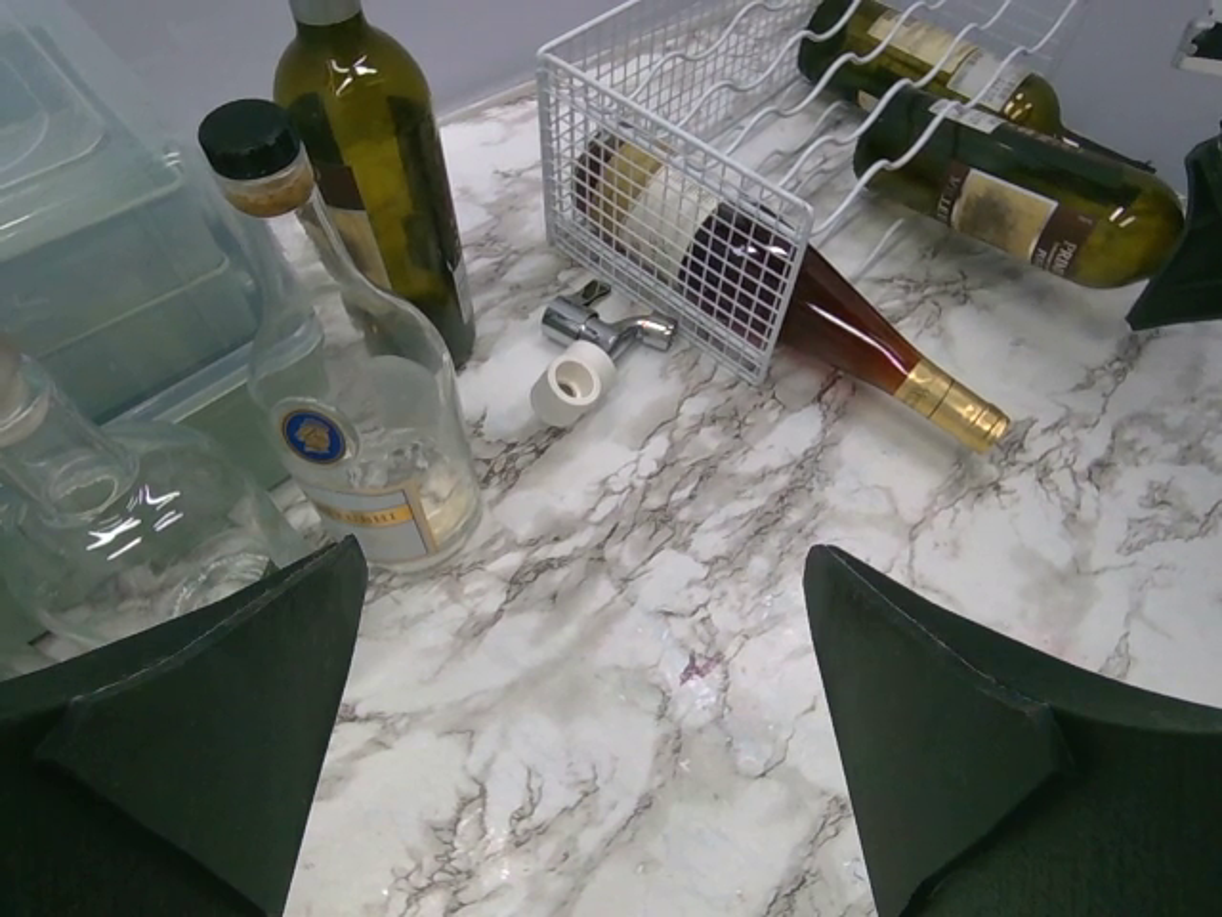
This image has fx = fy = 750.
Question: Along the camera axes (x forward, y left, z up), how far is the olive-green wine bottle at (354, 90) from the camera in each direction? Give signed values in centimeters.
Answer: (33.8, 12.0, 17.2)

